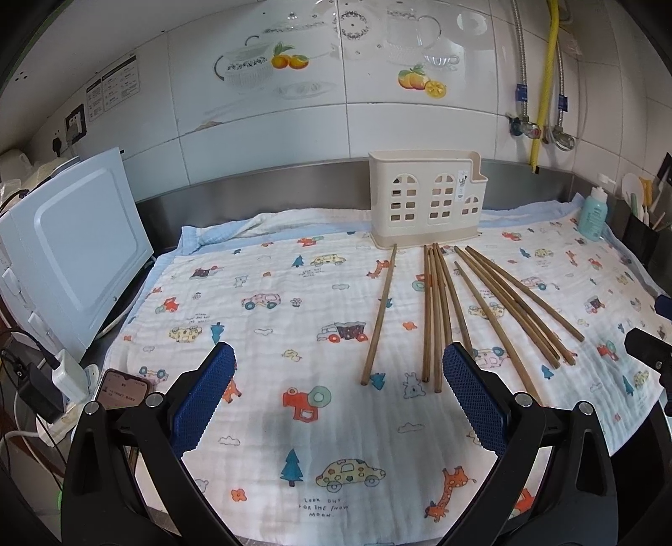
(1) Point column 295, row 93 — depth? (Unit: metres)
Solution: 0.376
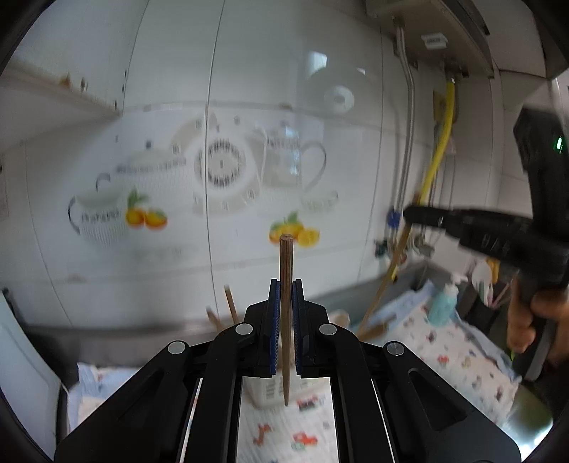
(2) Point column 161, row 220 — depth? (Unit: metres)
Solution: 0.279
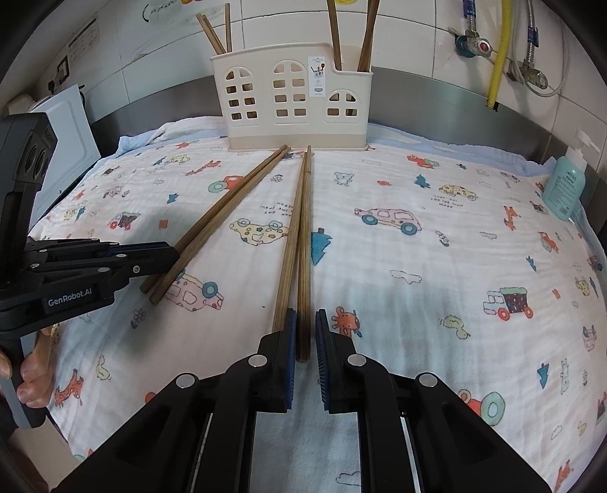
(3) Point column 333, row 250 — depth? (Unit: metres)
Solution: 0.162
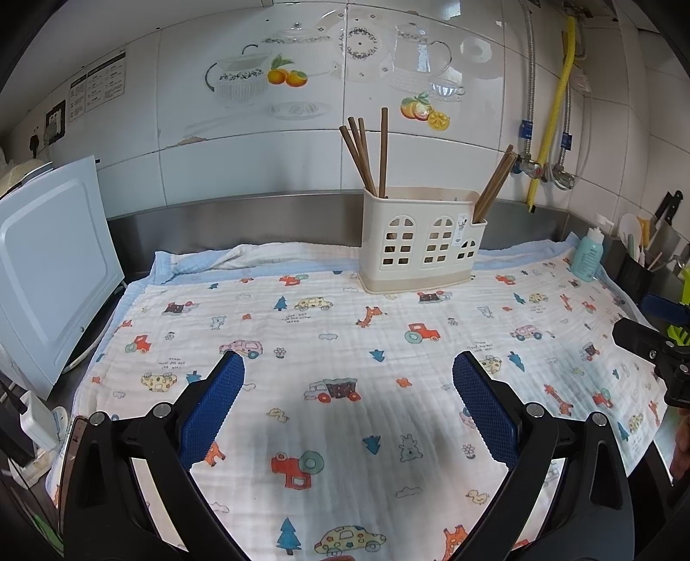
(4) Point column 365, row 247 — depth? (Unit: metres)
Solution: 0.369
